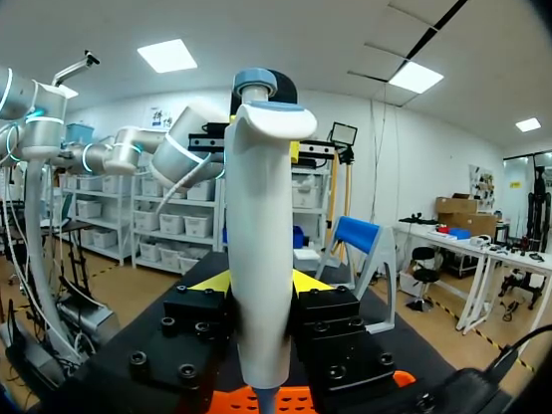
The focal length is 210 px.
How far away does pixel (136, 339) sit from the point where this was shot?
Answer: 30.2 centimeters
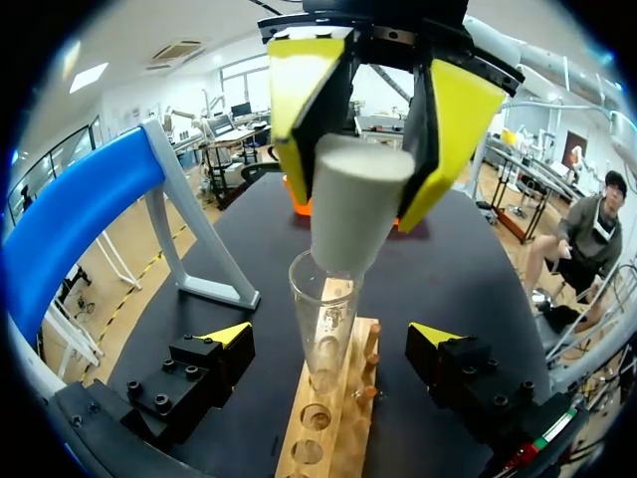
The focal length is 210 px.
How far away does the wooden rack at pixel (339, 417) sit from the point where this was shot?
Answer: 16.0 centimeters
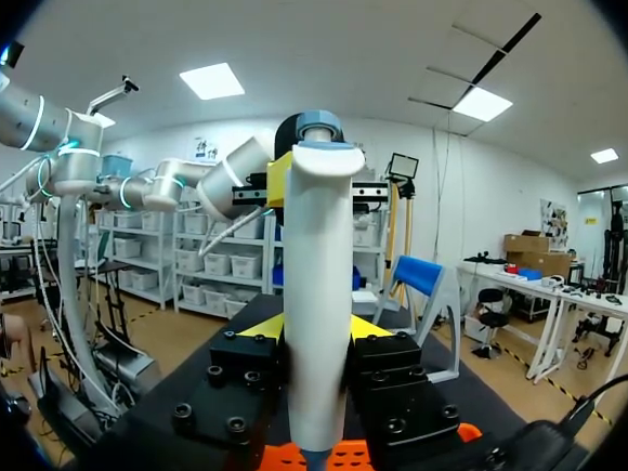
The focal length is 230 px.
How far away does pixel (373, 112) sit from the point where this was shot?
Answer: 253.6 centimeters
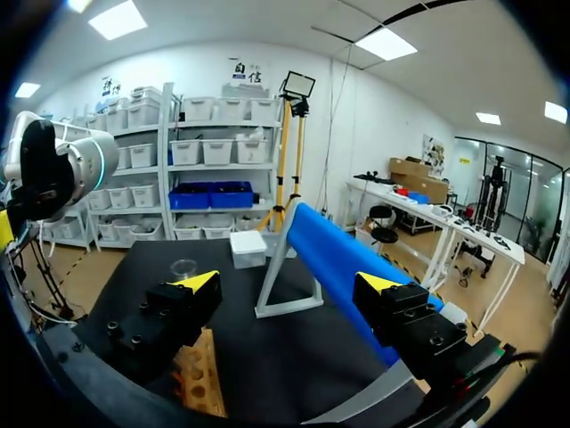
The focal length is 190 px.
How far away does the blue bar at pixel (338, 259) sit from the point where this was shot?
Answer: 19.2 centimeters
